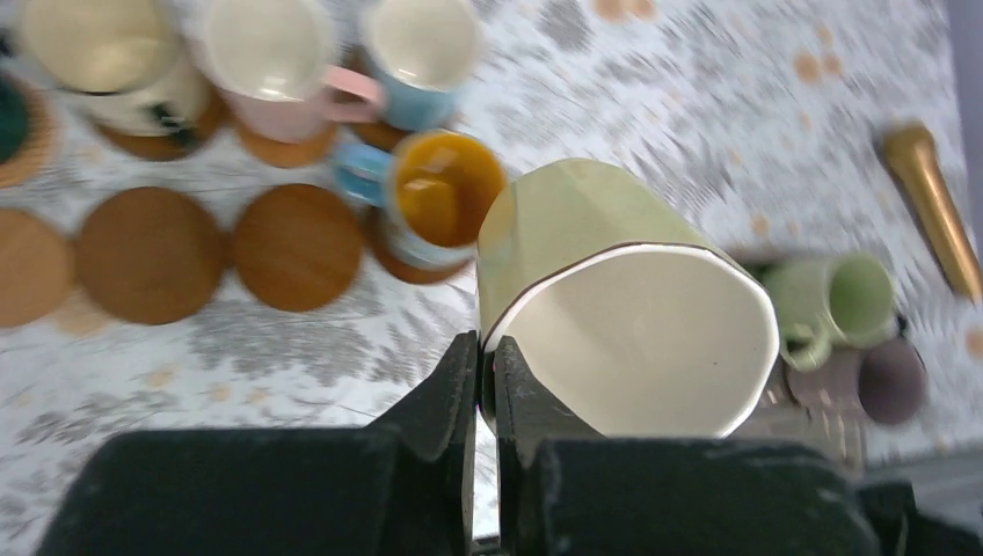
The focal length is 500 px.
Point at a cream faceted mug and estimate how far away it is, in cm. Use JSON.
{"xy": [626, 313], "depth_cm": 18.3}
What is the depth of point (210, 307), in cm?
40.6
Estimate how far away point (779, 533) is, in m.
0.030
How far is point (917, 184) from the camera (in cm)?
58.9
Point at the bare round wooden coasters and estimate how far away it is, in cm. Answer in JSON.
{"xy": [296, 247], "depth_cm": 41.6}
